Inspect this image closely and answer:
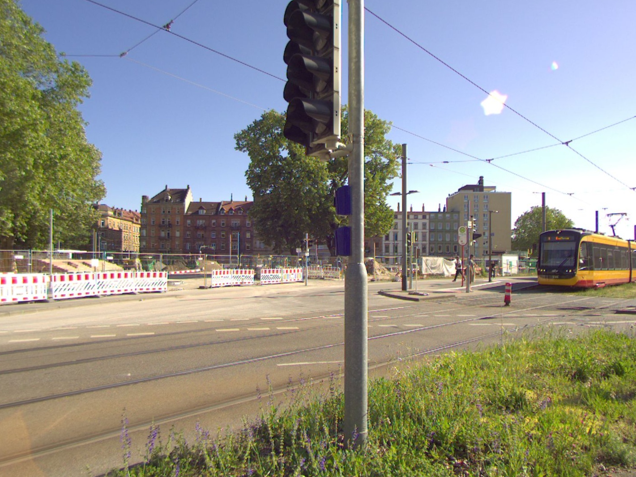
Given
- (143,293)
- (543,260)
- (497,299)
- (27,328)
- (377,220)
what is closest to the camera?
(27,328)

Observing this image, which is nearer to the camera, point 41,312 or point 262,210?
point 41,312

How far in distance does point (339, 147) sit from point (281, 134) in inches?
18.6

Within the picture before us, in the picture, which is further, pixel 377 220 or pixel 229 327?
pixel 377 220

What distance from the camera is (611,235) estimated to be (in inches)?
1234

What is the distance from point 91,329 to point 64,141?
74.2ft

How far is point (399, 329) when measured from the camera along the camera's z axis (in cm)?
948

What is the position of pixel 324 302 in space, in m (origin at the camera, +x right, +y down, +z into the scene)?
(0.21, 2.13, 15.34)

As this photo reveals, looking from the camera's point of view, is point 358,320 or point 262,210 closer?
point 358,320

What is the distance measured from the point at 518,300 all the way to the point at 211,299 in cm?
1143

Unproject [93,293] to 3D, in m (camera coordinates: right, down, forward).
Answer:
(-9.96, 2.35, 18.91)

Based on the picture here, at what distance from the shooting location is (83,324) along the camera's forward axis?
387 inches

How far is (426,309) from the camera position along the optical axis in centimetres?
1345

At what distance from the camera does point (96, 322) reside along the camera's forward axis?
10081 millimetres

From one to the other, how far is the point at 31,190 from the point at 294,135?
30024mm

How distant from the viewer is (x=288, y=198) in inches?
1946

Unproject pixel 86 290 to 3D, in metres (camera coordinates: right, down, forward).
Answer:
(-10.27, 2.22, 18.91)

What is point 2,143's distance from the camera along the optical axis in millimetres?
22911

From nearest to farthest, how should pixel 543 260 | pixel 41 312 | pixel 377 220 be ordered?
pixel 41 312 → pixel 543 260 → pixel 377 220

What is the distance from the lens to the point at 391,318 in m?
11.2

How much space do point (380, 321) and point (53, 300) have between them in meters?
12.6

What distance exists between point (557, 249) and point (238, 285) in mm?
19245

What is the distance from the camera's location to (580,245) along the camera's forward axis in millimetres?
25929
